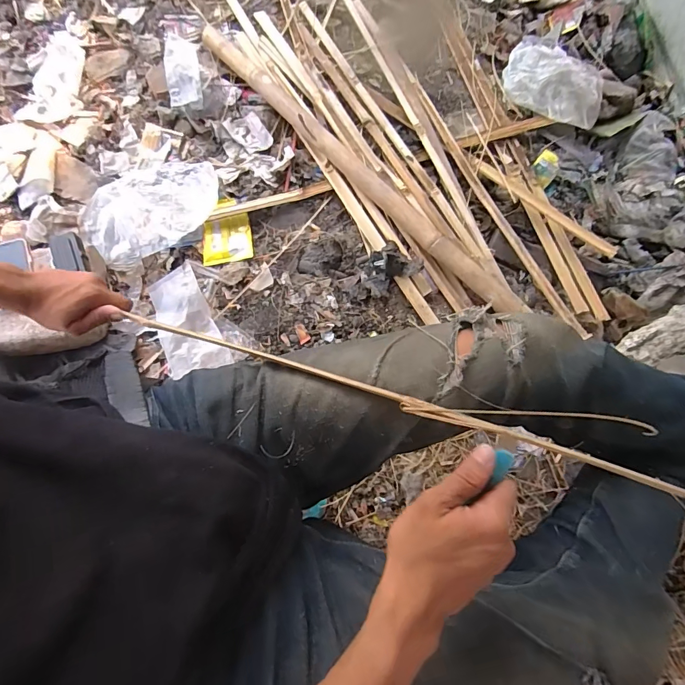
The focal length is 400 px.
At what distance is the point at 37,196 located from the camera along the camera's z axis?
2.714ft

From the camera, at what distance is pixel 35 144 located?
0.859 metres

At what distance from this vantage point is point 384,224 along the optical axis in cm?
81.8

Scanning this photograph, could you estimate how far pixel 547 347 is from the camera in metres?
0.431

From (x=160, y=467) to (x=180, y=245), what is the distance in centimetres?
58.2

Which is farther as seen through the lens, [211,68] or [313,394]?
[211,68]

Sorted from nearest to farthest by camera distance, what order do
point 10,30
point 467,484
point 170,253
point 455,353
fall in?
point 467,484 < point 455,353 < point 170,253 < point 10,30

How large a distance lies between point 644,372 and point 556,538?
0.744 feet

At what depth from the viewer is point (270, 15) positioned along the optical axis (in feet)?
3.150

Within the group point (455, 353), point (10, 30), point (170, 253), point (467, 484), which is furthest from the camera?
point (10, 30)

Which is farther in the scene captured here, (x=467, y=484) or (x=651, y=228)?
(x=651, y=228)

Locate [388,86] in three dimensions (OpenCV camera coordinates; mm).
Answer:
(105, -584, 921)

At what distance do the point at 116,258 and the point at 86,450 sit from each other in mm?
586

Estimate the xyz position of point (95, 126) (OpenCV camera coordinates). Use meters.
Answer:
(-0.544, -0.475, 0.889)

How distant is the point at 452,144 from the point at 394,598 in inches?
33.27

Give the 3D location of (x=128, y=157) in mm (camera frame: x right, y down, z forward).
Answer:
(-466, -403, 880)

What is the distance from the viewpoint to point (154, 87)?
2.958 ft

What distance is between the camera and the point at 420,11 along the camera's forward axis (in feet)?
3.190

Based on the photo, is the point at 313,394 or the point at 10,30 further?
the point at 10,30

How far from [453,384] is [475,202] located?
0.568 metres

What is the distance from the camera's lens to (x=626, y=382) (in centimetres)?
47.6

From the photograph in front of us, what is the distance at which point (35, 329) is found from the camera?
0.692 m

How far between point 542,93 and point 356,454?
0.916m
